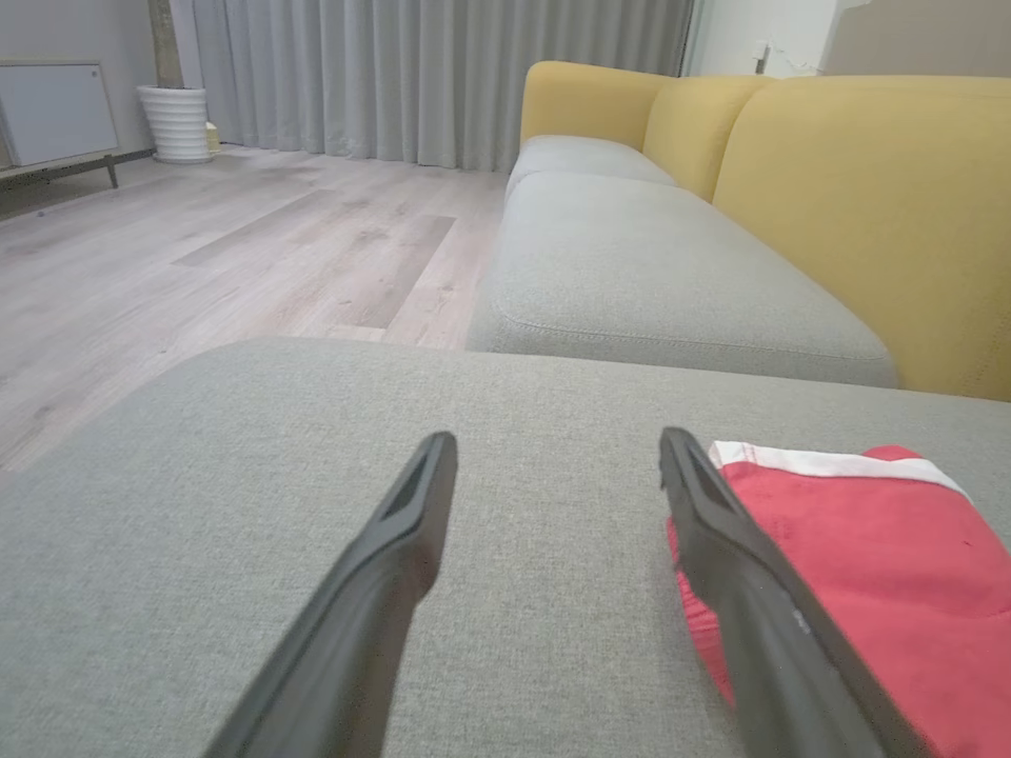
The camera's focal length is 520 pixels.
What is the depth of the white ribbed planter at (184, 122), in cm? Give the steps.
Actual size ≈ 28.2 cm
Edge pixels: (150, 126), (205, 121)
Size in the image = sqrt((205 - 150)^2 + (126 - 121)^2) = 55 px
Distance from the camera = focal length * actual size / size in the image = 520 * 28.2 / 55 = 266.6 cm
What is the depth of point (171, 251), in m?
1.604
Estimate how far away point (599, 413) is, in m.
0.373
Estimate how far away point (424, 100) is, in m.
3.304
